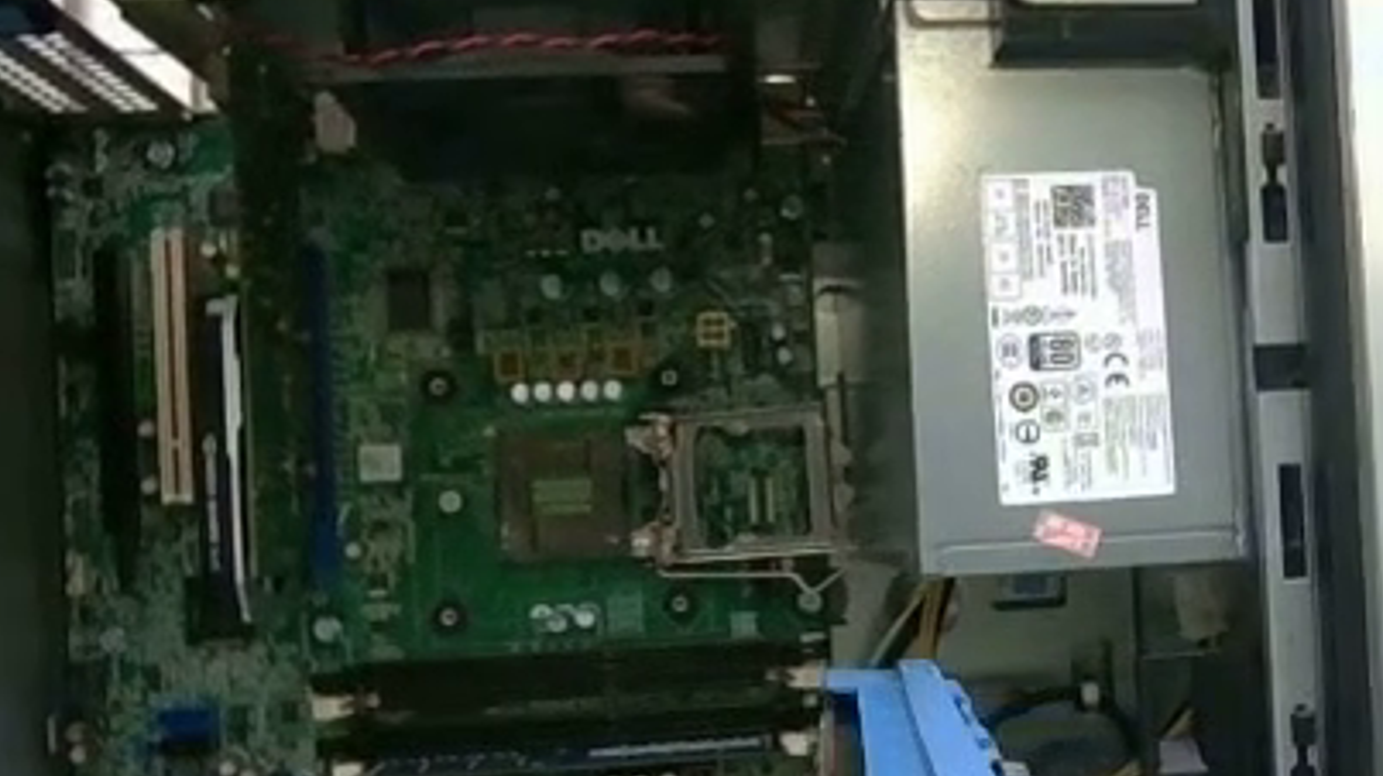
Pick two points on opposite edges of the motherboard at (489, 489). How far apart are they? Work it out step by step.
Actual size ≈ 24.4 cm
Edges: (66, 496), (835, 485)
Apparent size = √((835 − 66)² + (496 − 485)²) = 769 px
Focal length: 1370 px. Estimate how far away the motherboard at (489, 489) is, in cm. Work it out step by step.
Distance from the camera = focal length × actual size ÷ apparent size = 1370 × 24.4 ÷ 769 = 43.5 cm
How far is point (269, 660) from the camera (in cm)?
43.5
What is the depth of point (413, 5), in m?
0.302
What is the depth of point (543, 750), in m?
0.434
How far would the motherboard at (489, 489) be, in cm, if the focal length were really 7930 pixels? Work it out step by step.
Distance from the camera = focal length × actual size ÷ apparent size = 7930 × 24.4 ÷ 769 = 251.6 cm
